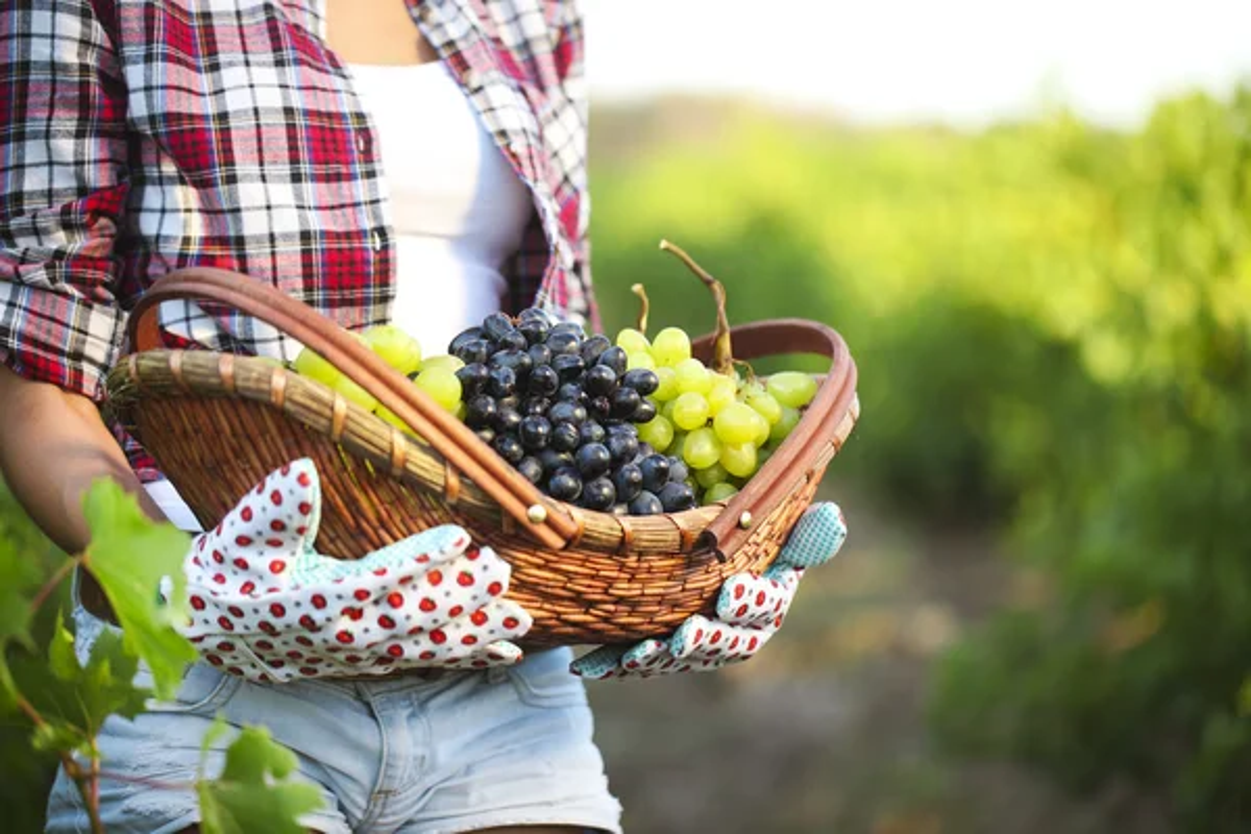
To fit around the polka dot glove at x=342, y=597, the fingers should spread 0.4ft.
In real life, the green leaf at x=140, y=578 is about 0.4ft long.
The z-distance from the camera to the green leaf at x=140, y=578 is 3.5ft.
